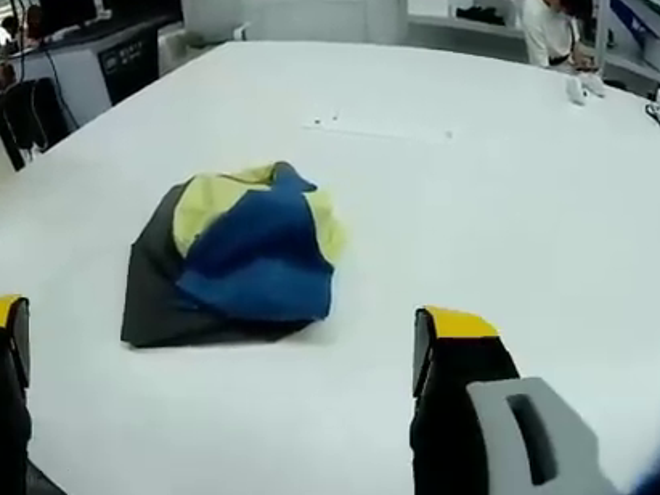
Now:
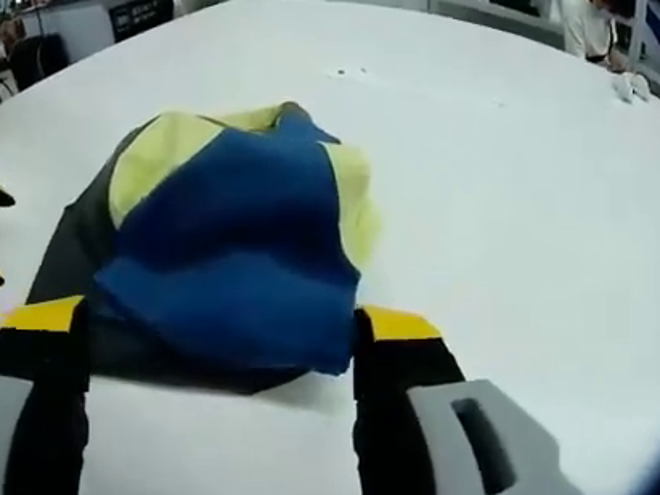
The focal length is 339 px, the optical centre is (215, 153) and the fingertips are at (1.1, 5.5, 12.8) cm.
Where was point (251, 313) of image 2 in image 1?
[275, 291]
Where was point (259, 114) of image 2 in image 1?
[259, 170]
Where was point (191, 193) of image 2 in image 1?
[231, 230]
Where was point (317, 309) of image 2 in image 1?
[312, 287]
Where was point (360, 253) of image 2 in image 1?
[333, 255]
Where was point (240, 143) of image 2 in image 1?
[257, 199]
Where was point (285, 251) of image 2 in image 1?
[289, 257]
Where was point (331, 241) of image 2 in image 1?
[314, 250]
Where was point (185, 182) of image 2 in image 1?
[227, 224]
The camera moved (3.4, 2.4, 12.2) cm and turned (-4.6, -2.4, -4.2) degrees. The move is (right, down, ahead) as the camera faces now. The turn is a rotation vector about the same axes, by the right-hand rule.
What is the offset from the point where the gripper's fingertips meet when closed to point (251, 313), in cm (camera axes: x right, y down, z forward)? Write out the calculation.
Match in image 1: (275, 291)
Lens distortion: too large to triangulate
Depth by eye ≈ 13.2 cm
Right of the camera ≈ 1.5 cm
Down from the camera ≈ 6.8 cm
Offset = (right, down, depth) - fingertips = (1.5, 6.8, 13.2) - (1.1, 5.5, 12.8) = (0.4, 1.3, 0.4) cm
Would closing now pinch that exact spot? maybe
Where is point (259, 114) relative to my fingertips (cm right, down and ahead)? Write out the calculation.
Match in image 1: (259, 170)
Lens distortion: small
With the camera's turn undone = (259, 170) rotated by (4.6, 2.4, 4.2) degrees = (273, 147)
Shift in y = 147 - 114 = 33 px
Pixels from centre = 147 - 153 = -6 px
Depth = (focal length × move down - pixels from centre × move ahead) / shift = (339 × 2.4 - (-6) × 12.2) / 33 = (813.6 - (-73.2)) / 33 = 886.8 / 33 = 26.9 cm
Right of the camera = (x - centre x) × depth / focal length = (259 - 215) × 26.9 / 339 = 3.5 cm
Down from the camera = (y - centre y) × depth / focal length = (114 - 153) × 26.9 / 339 = -3.1 cm
Offset = (right, down, depth) - fingertips = (3.5, -3.1, 26.9) - (1.1, 5.5, 12.8) = (2.4, -8.6, 14.1) cm
Would closing now pinch that exact spot? no
